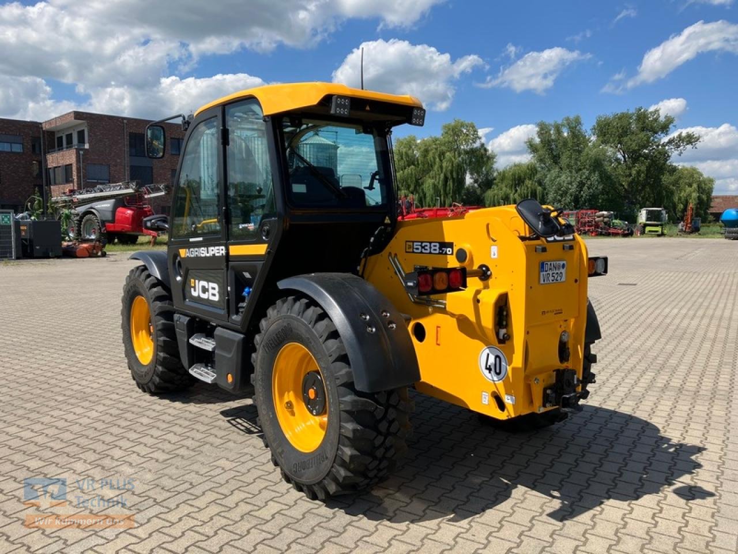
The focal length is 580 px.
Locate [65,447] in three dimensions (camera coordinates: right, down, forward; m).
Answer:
(-2.22, 1.25, 4.27)

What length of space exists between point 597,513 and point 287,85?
10.5ft

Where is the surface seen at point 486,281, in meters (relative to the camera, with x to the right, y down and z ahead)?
(0.68, 0.03, 3.36)

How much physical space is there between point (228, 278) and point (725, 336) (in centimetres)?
765

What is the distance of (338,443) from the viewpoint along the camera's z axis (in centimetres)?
316

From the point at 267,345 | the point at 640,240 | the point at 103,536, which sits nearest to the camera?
the point at 103,536

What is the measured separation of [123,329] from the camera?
19.4 ft

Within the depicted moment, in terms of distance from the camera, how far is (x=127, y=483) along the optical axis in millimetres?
3682

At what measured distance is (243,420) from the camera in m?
4.84

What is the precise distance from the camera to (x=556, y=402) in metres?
3.45

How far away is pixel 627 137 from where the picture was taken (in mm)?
62781

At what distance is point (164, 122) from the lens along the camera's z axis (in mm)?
4707

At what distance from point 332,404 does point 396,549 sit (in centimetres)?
80

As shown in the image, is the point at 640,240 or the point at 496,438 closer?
the point at 496,438

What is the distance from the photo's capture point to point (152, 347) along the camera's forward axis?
5680mm

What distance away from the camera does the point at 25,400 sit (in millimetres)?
5375

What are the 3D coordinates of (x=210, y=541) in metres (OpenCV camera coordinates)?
(-0.82, 1.37, 3.02)

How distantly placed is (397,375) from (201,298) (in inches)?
87.0

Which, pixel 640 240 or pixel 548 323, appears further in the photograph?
pixel 640 240

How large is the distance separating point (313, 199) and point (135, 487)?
84.6 inches

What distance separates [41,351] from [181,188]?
3880 millimetres

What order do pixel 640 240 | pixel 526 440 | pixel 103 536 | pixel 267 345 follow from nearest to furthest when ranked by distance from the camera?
pixel 103 536, pixel 267 345, pixel 526 440, pixel 640 240

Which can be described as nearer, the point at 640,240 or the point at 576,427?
the point at 576,427
